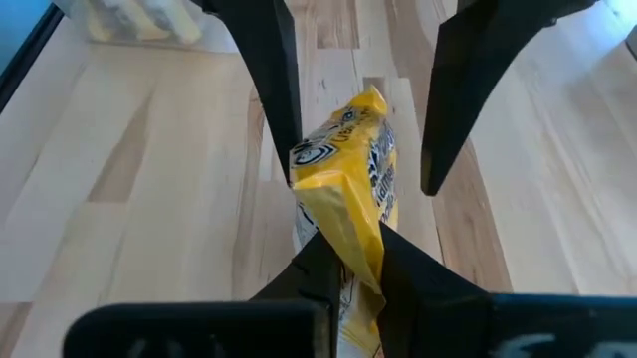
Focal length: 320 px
### Specify the displacement of the fingertips to the packet at <343, 158>, resolved along the gripper's left-right, up-down and forward-back axes.
left: 0.2 in, up: 1.2 in, back: 0.5 in

